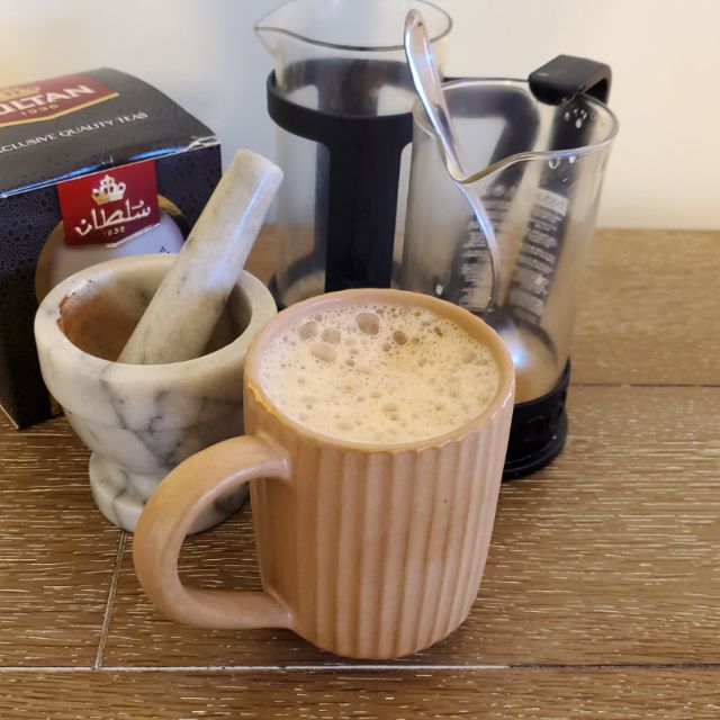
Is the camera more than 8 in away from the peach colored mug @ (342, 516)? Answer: Yes.
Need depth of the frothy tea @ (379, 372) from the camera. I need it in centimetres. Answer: Depth: 46 cm.
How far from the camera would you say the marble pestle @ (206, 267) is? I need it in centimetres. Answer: About 50 cm from the camera.
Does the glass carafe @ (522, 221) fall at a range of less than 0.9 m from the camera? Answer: Yes.
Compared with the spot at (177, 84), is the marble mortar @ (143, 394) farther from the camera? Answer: No.
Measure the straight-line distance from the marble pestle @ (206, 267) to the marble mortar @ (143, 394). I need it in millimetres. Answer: I get 60 mm.
